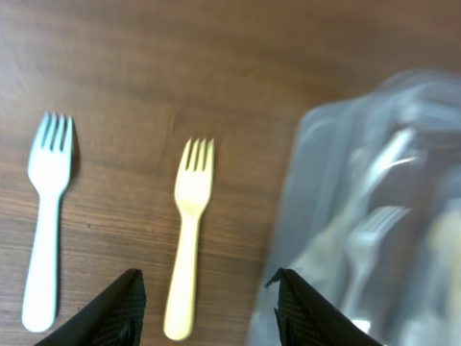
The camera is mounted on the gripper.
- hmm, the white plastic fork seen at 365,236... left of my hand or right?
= right
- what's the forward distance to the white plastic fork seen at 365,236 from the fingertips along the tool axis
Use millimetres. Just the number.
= 143
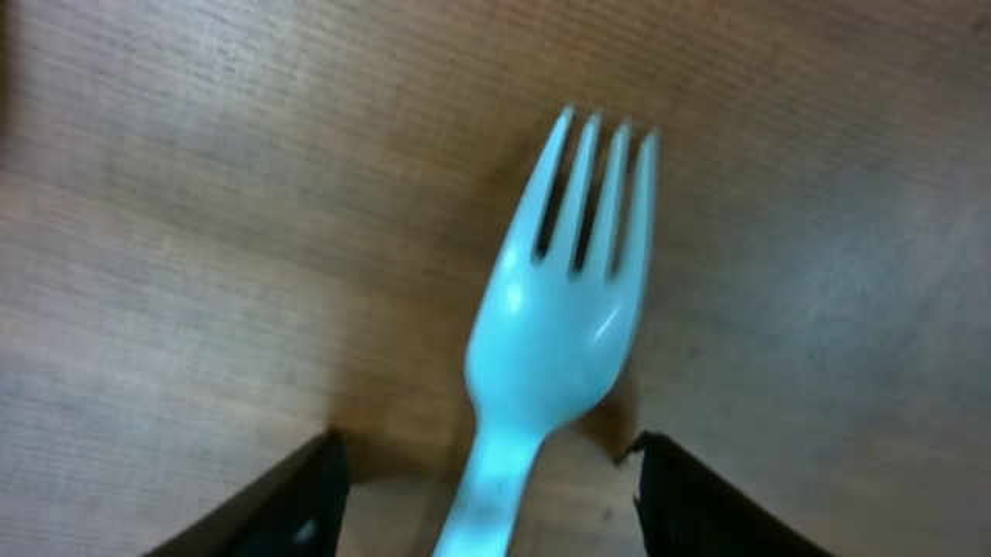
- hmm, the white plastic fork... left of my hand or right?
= right
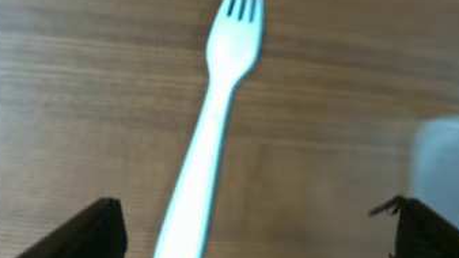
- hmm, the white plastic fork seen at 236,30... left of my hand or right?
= left
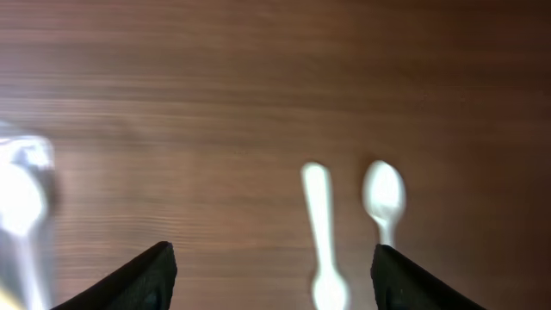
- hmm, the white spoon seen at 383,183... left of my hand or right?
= right
